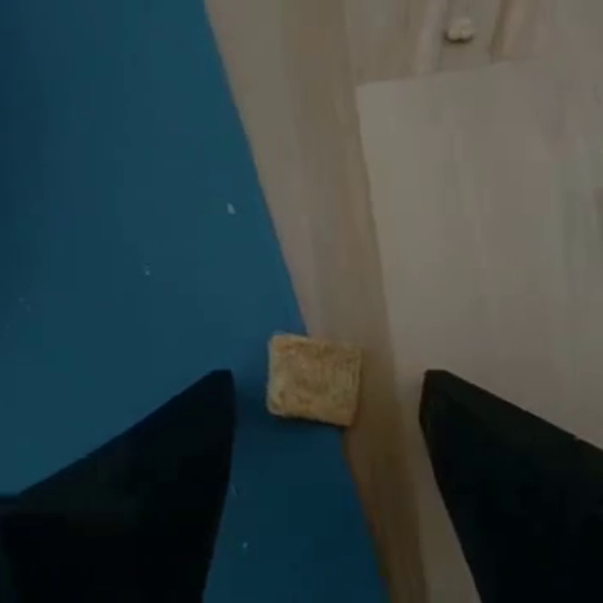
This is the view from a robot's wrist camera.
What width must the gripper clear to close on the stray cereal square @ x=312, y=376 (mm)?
18 mm
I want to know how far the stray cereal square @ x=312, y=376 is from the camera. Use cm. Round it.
10 cm
